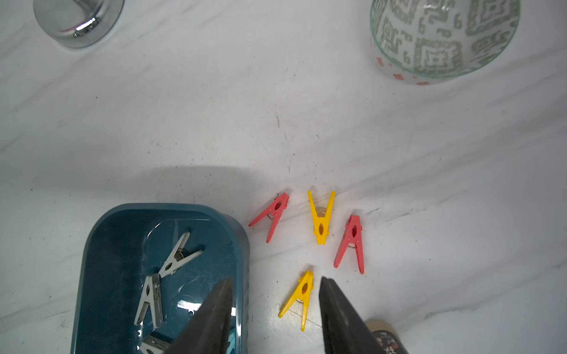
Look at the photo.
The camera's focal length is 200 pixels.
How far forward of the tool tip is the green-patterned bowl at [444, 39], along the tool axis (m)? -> 0.193 m
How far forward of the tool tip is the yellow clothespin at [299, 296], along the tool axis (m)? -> 0.073 m
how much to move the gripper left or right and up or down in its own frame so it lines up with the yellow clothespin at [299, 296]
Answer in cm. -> 2.2 cm to the right, then 11.1 cm down
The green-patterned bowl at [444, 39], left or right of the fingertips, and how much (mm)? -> 179 mm to the right
